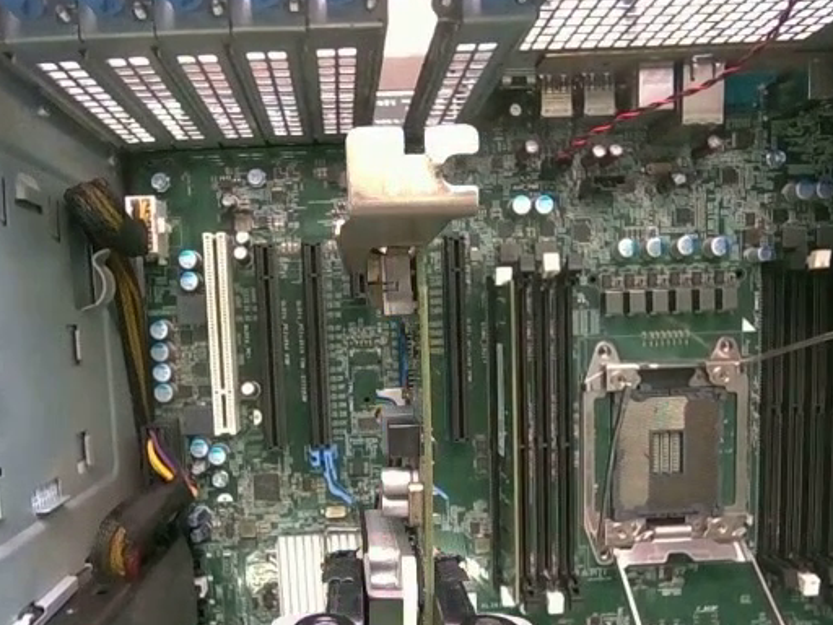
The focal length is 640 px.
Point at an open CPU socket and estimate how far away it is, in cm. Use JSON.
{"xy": [666, 451], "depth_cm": 28.9}
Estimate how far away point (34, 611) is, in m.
0.185
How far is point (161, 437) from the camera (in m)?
0.261
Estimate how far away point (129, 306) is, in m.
0.264
